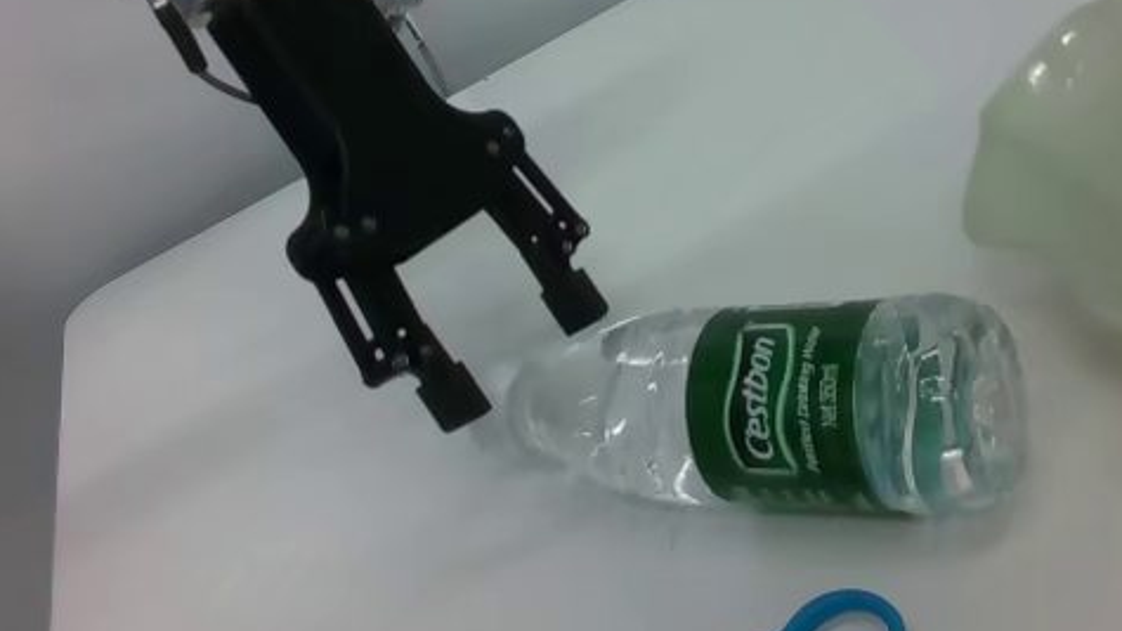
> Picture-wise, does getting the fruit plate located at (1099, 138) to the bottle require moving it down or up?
down
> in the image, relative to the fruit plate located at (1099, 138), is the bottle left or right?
left
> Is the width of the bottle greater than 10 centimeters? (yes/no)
no
